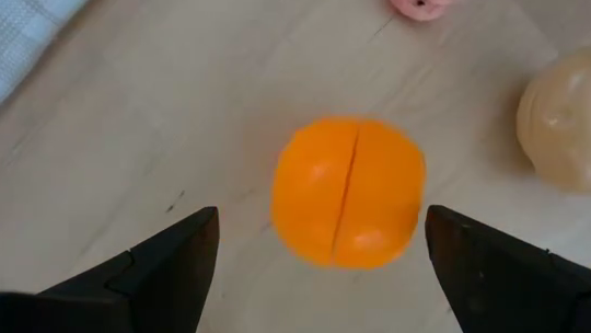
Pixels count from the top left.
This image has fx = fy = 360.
i need the depth for the surface at column 498, row 145
(a) 1.7 inches
(b) 3.3 inches
(c) 6.3 inches
(d) 0.9 inches
Answer: (c)
i need the depth for the surface at column 172, row 139
(a) 8.6 inches
(b) 5.5 inches
Answer: (b)
i need the depth for the surface at column 487, row 12
(a) 11.3 inches
(b) 3.1 inches
(c) 5.9 inches
(d) 1.6 inches
Answer: (c)
i need the depth for the surface at column 416, row 16
(a) 8.2 inches
(b) 5.4 inches
Answer: (b)
i need the depth for the surface at column 66, row 8
(a) 4.8 inches
(b) 10.0 inches
Answer: (a)
i need the depth for the surface at column 274, row 158
(a) 5.8 inches
(b) 0.8 inches
(c) 3.0 inches
(d) 1.5 inches
Answer: (a)
So how far away from us is the surface at column 541, row 221 in this picture?
(a) 6.7 inches
(b) 3.2 inches
Answer: (a)
